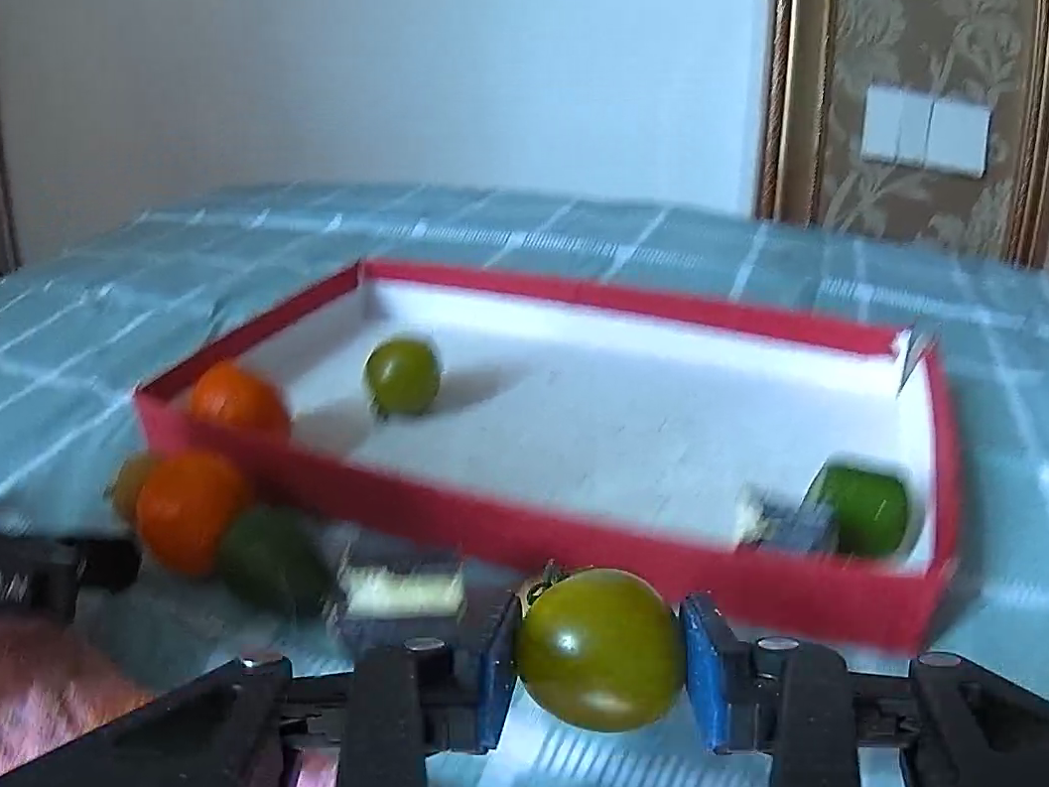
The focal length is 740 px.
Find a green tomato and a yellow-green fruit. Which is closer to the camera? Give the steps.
Green tomato: pixel (405, 368), depth ≈ 30.6 cm
Yellow-green fruit: pixel (597, 641), depth ≈ 11.7 cm
Comparison: 11.7 < 30.6
Closer: yellow-green fruit
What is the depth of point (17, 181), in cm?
93.1
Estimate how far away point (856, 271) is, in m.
0.554
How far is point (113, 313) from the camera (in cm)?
43.6
